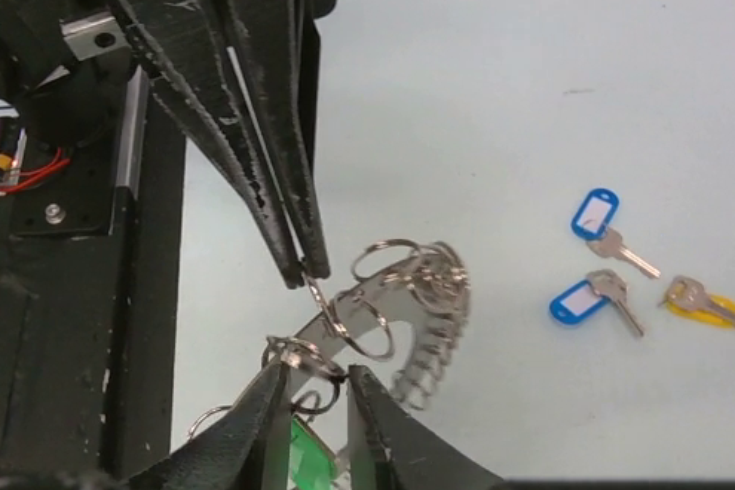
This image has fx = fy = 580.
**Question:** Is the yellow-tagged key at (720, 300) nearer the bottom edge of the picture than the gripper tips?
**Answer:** No.

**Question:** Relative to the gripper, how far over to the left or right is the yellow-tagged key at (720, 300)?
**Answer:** Right: 26.5 cm.

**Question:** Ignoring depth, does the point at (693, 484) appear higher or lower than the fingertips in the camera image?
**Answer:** Lower.

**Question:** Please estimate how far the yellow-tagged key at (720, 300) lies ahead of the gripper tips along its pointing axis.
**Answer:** ~16.4 cm.

